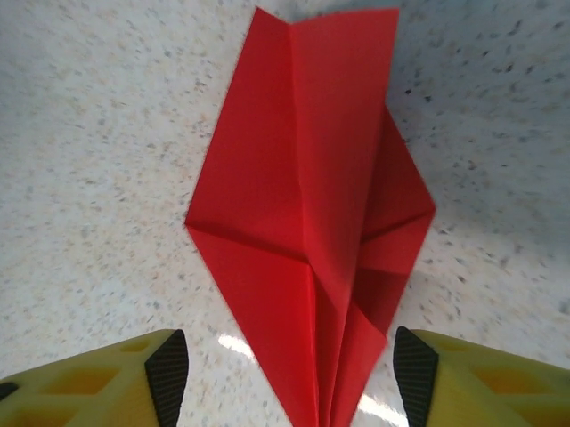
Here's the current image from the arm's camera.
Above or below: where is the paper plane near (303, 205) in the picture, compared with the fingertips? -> above
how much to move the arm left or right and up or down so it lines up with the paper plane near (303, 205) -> right by 1 cm; up by 1 cm
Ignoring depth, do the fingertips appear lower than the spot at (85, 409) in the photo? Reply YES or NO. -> NO
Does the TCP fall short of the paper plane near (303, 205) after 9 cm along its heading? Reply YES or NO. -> NO
